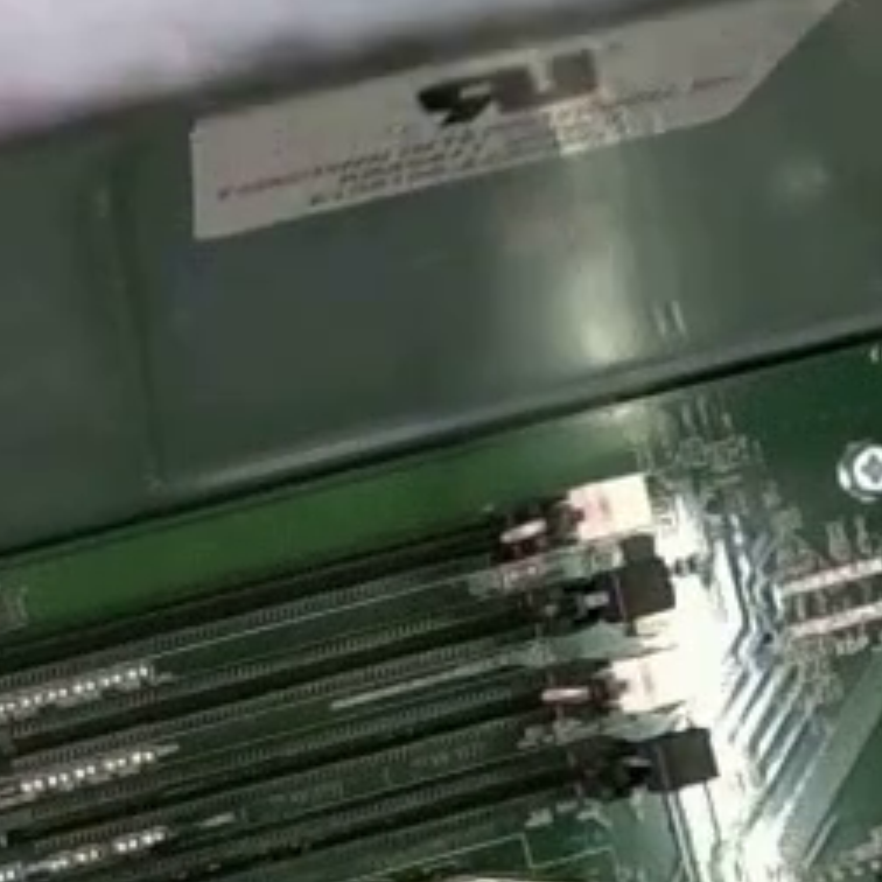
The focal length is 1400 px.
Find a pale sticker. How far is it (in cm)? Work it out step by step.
Location: (456, 120)
Edges: (192, 183), (799, 40)
Size in pixels = √((799 − 192)² + (183 − 40)²) = 624 px
Physical size ≈ 3.0 cm
Distance from the camera = focal length × physical size ÷ size in pixels = 1400 × 3.0 ÷ 624 = 6.7 cm
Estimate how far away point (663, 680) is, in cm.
16.0
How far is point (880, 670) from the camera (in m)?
0.18
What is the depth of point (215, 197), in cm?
6.9
